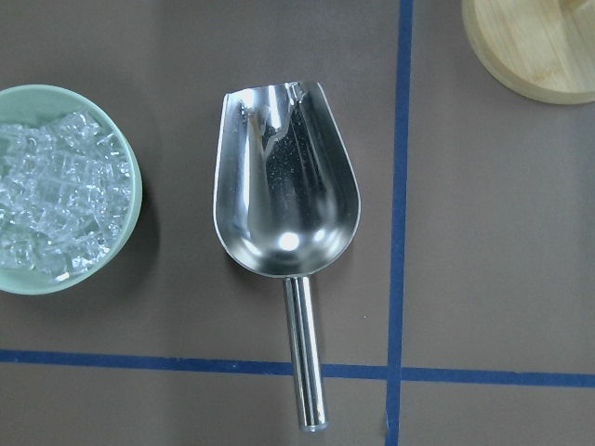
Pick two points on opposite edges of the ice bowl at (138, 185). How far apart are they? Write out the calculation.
Actual span ≈ 12.6 cm
Edges: (71, 91), (71, 286)
Span in pixels = 286 − 91 = 195 px
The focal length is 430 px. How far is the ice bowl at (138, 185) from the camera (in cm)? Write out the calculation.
Depth = focal length × actual span ÷ span in pixels = 430 × 12.6 ÷ 195 = 27.8 cm
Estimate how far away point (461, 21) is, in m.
0.322
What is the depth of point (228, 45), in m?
0.329
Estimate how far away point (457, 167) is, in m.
0.318
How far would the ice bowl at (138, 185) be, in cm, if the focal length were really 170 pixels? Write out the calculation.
Depth = focal length × actual span ÷ span in pixels = 170 × 12.6 ÷ 195 = 11.0 cm
